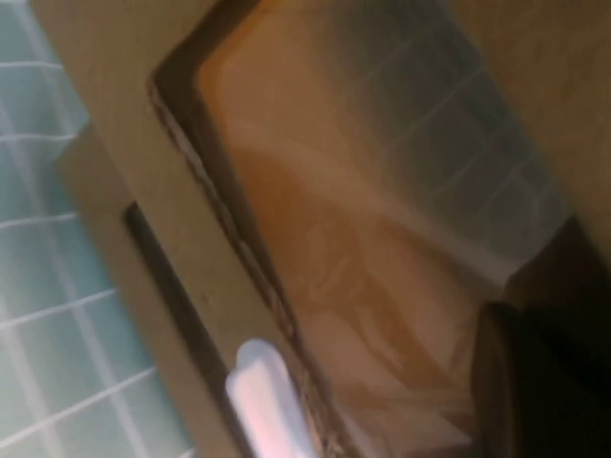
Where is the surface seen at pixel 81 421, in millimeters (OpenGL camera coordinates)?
(-105, -91, -284)

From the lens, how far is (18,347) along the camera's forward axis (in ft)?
0.912

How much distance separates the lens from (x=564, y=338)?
0.331 feet

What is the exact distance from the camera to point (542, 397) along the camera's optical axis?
7.8 cm

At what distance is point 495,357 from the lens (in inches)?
3.63

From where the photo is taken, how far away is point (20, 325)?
0.929 feet

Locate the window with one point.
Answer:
(382,220)

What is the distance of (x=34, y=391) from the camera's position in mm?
274

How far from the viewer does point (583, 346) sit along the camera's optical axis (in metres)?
0.098

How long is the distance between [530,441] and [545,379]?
0.020m

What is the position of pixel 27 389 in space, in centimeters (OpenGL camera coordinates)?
(-12.7, -7.2, -27.2)

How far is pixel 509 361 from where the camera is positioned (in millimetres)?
88
